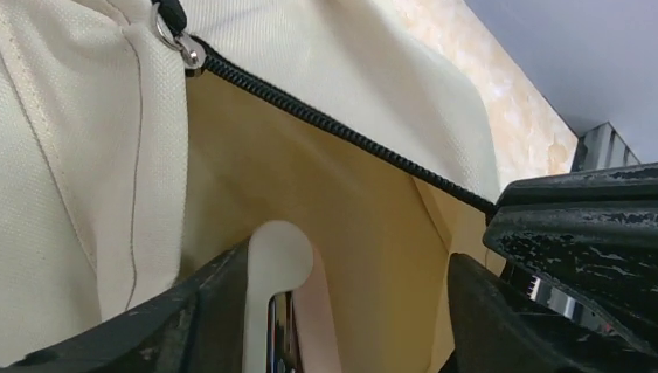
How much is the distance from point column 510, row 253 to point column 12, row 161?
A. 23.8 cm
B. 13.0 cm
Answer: B. 13.0 cm
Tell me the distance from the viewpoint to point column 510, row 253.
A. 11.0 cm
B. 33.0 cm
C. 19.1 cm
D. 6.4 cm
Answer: A. 11.0 cm
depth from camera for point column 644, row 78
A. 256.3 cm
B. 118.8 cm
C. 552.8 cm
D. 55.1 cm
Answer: D. 55.1 cm
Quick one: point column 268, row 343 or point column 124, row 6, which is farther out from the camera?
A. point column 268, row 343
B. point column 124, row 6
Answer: A. point column 268, row 343
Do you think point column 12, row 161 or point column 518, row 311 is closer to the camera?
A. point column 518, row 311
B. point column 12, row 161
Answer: A. point column 518, row 311
